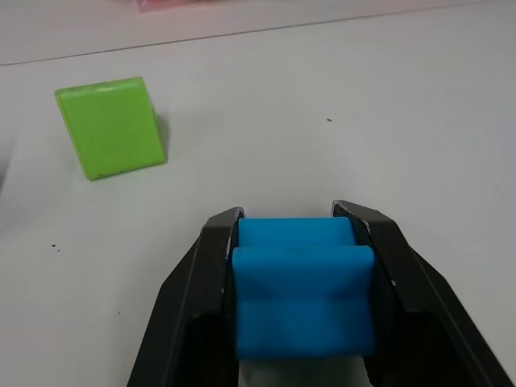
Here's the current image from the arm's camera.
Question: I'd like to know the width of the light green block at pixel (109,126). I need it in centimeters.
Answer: 3.3 cm

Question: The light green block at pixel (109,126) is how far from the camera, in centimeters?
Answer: 12.4 cm

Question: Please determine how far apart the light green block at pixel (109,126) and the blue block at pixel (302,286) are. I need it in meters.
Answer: 0.099 m

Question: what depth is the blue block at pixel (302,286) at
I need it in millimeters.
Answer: 68 mm

